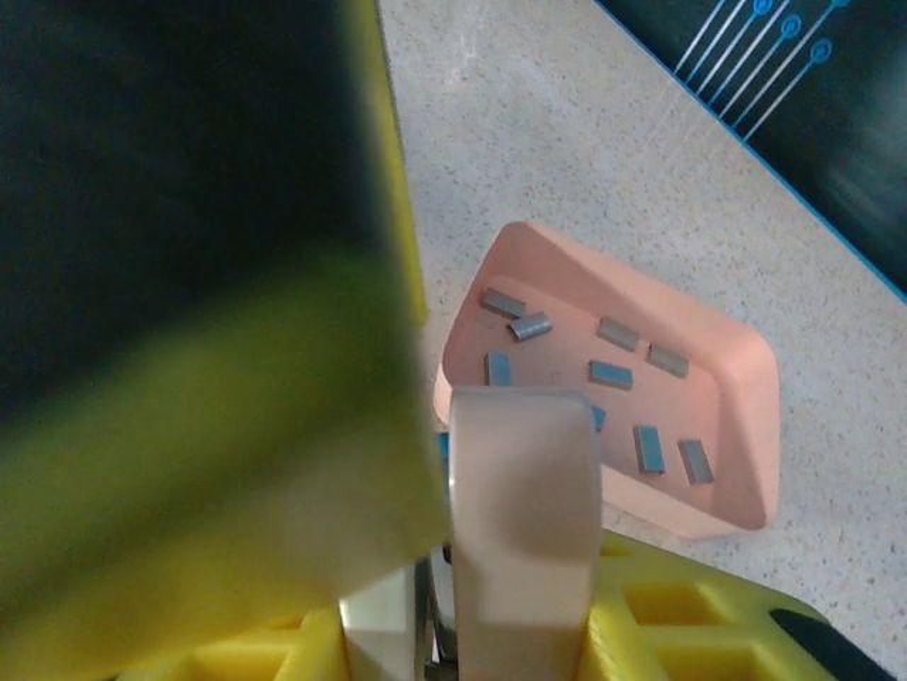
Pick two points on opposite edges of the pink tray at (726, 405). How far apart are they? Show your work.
Physical size ≈ 18.6 cm
Edges: (461, 308), (779, 462)
Size in the image = √((779 - 461)² + (462 - 308)²) = 353 px
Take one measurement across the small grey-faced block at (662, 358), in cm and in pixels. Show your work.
Physical size ≈ 2.8 cm
Edges: (648, 352), (687, 370)
Size in the image = √((687 - 648)² + (370 - 352)²) = 43 px
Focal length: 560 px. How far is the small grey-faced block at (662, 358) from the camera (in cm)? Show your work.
Depth = focal length · physical size / size in the image = 560 · 2.8 / 43 = 36.5 cm
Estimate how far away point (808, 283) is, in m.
0.445
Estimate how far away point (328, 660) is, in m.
0.056
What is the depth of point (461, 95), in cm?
45.1
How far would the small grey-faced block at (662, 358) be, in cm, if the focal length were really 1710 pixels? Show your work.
Depth = focal length · physical size / size in the image = 1710 · 2.8 / 43 = 111.3 cm
